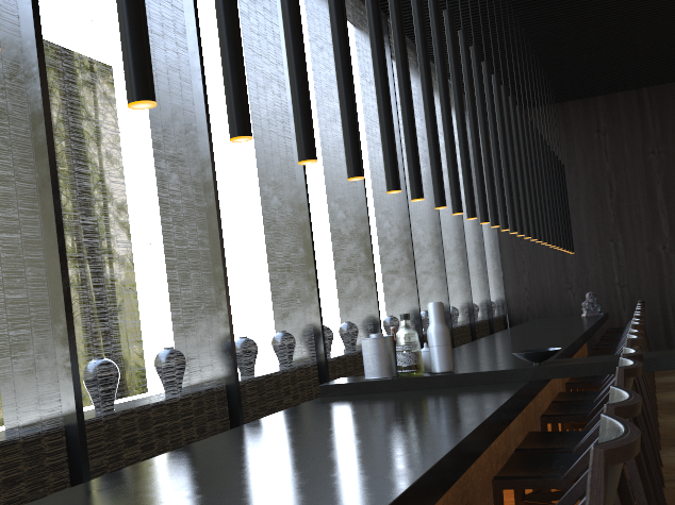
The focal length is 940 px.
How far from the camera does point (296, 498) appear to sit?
2.10 metres

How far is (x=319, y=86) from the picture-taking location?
23.9 ft

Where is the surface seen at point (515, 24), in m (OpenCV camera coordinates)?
(1.89, -2.41, 10.33)

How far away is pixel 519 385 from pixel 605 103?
37.1 ft

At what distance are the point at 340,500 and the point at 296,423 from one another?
1.58 m

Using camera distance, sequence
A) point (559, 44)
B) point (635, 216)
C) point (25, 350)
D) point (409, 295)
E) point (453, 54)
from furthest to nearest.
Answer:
point (635, 216) > point (559, 44) > point (409, 295) > point (453, 54) > point (25, 350)

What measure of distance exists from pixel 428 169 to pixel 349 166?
7498mm

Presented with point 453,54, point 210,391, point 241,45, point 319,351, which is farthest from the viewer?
point 319,351

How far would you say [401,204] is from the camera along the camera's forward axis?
933 centimetres

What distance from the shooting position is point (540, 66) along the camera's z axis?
12.3 meters

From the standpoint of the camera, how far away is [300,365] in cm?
618

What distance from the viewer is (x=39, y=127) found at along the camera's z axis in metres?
3.61

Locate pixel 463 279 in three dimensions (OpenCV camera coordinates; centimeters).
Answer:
(160, 34, 1209)

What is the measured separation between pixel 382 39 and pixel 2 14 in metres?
1.51

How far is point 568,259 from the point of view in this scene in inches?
580

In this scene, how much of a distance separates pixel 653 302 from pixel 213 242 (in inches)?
425

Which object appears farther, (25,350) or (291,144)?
(291,144)

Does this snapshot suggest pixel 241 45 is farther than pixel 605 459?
Yes

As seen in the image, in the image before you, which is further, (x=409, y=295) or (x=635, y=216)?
(x=635, y=216)

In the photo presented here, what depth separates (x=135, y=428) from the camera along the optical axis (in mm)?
4048

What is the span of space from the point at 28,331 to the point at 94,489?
3.58ft

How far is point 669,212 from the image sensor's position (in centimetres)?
1432

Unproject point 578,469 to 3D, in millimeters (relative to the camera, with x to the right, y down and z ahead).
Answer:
(810, 732, 3189)
